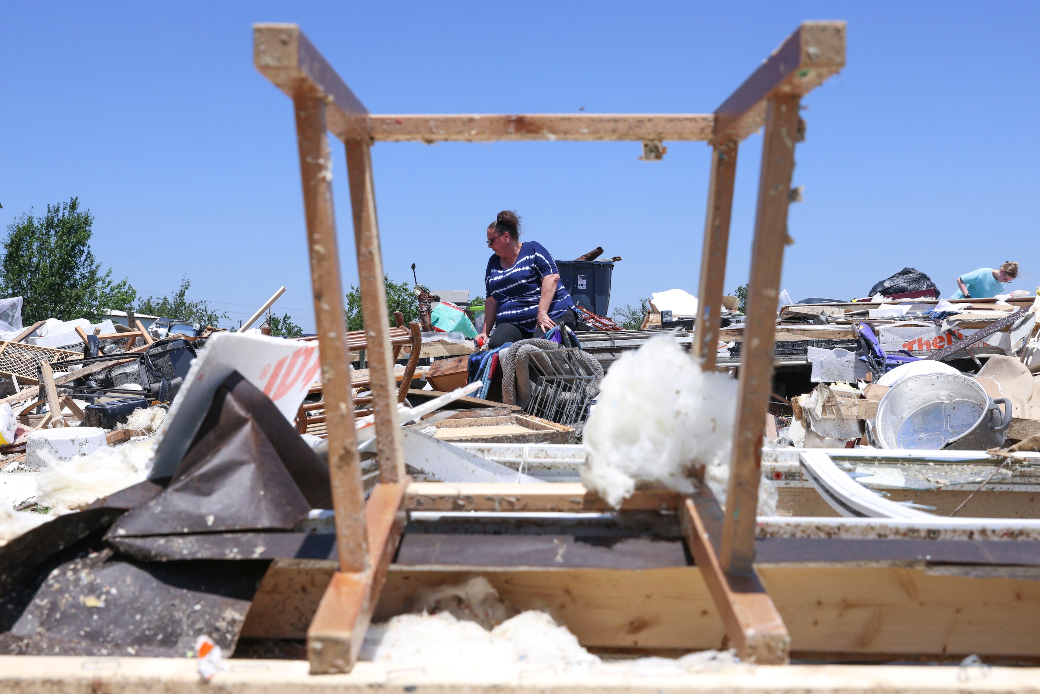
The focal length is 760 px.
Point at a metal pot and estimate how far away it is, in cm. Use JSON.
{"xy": [940, 415], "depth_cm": 246.1}
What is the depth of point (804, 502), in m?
1.63
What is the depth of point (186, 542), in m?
1.09
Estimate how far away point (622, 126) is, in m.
1.14
